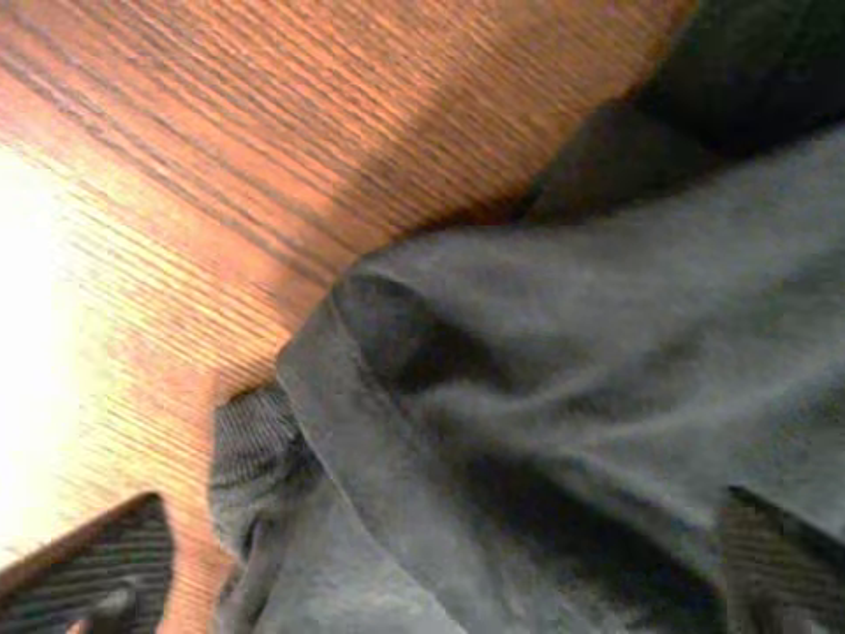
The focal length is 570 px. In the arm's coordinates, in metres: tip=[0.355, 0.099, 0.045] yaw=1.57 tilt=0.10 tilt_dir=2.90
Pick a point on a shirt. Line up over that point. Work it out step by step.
Shirt: at (639, 354)
Where the gripper would land: (439, 383)
Offset right in the picture ≈ 0.050 m
Offset up in the picture ≈ 0.006 m
Picture right, in the arm's axes = (cos(yaw), sin(yaw)) = (cos(1.57), sin(1.57)) = (0.001, 1.000)
Picture up, in the arm's axes = (-sin(yaw), cos(yaw)) = (-1.000, 0.001)
Move = offset right × picture right + offset up × picture up = 0.050 × (0.001, 1.000) + 0.006 × (-1.000, 0.001) = (-0.006, 0.050) m
Target = tip + move = (0.355, 0.099) + (-0.006, 0.050) = (0.349, 0.149) m
Length of the move = √((-0.006)² + 0.050²) = 0.050 m
Lined up before the move (within 0.02 m)? 0.050 ≥ 0.02, so no
